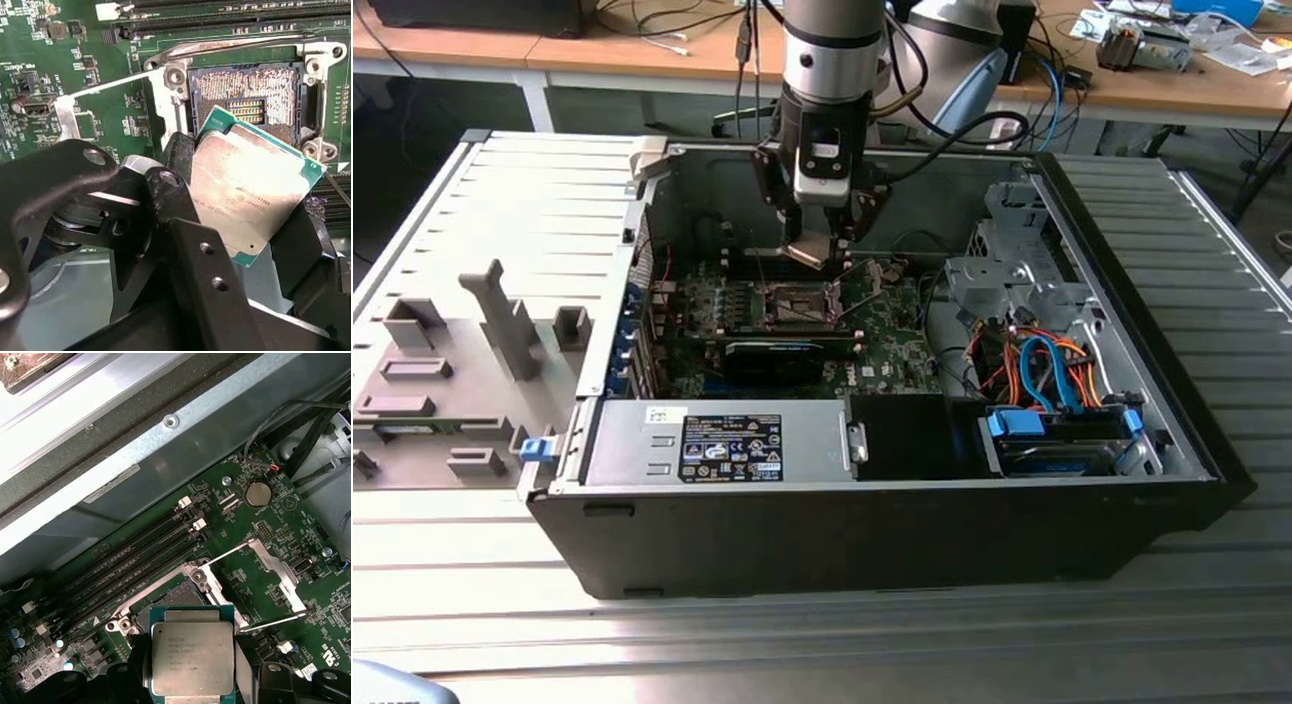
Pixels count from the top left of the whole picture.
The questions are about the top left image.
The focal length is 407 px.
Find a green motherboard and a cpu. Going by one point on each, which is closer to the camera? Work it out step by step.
Green motherboard: pixel (21, 26), depth: about 19.8 cm
Cpu: pixel (247, 184), depth: about 14.0 cm
Comparison: 14.0 < 19.8
Answer: cpu
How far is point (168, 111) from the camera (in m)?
0.212
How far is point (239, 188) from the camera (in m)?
0.141
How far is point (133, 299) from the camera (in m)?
0.100
